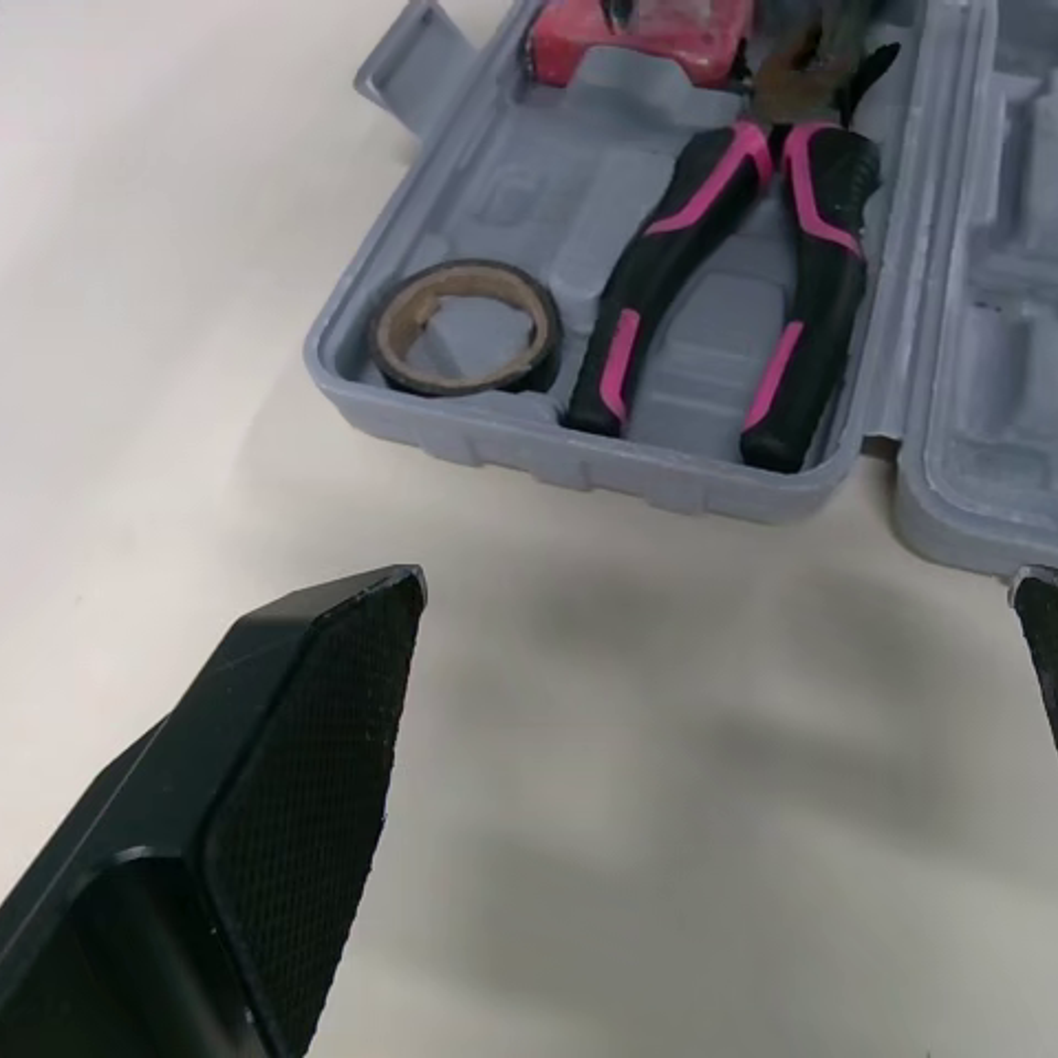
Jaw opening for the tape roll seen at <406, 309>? ~4.2 cm
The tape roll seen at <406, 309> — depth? ~19.8 cm
